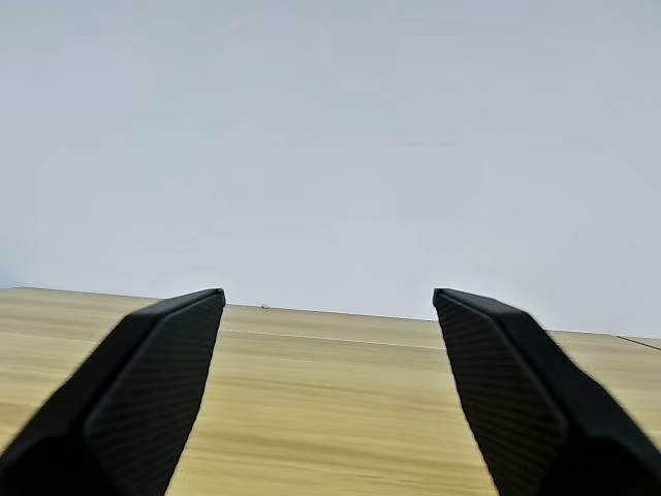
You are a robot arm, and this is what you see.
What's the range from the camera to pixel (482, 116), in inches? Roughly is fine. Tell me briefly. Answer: In camera coordinates, pixel (482, 116) has a depth of 24 inches.
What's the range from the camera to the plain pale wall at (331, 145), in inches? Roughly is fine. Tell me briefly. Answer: In camera coordinates, the plain pale wall at (331, 145) has a depth of 25 inches.
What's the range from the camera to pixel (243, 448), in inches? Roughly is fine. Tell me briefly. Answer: In camera coordinates, pixel (243, 448) has a depth of 10 inches.
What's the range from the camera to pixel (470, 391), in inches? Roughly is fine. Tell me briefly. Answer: In camera coordinates, pixel (470, 391) has a depth of 3 inches.
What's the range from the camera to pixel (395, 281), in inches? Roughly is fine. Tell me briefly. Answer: In camera coordinates, pixel (395, 281) has a depth of 28 inches.
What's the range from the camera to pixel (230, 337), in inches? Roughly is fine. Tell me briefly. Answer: In camera coordinates, pixel (230, 337) has a depth of 21 inches.
